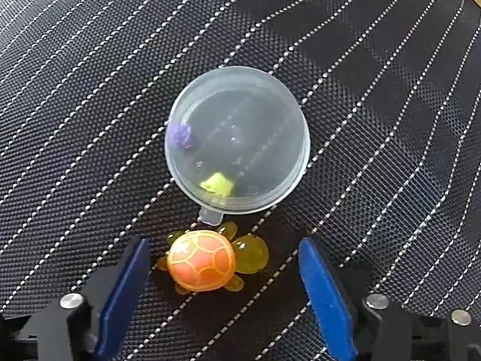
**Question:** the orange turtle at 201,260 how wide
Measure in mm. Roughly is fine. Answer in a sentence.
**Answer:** For the orange turtle at 201,260, the width is 27 mm.

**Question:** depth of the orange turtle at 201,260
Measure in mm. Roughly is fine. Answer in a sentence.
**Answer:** From the lens, the orange turtle at 201,260 is about 111 mm away.

